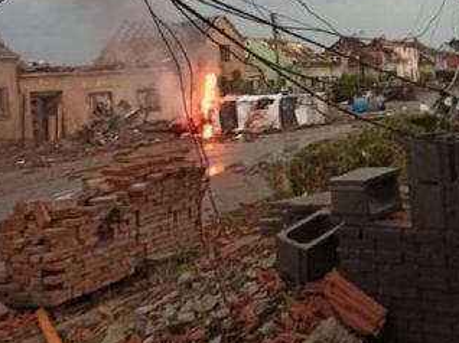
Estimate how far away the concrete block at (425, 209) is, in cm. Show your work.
Opposite edges: (427, 183), (427, 229)
Actual size ≈ 32.3 cm
Apparent size = 229 - 183 = 46 px
Focal length ≈ 700 px
Depth = focal length × actual size / apparent size = 700 × 32.3 / 46 = 491.5 cm
